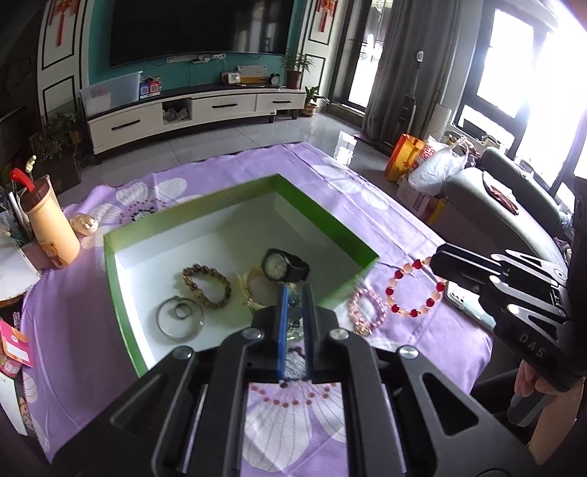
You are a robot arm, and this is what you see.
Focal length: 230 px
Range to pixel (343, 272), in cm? 30.8 centimeters
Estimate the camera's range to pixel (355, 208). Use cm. 44.6 centimeters
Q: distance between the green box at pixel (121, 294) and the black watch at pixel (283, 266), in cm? 19.2 centimeters
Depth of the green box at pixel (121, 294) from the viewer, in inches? 7.6 inches
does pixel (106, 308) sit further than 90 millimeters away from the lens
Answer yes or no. Yes
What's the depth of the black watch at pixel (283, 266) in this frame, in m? 0.243 meters
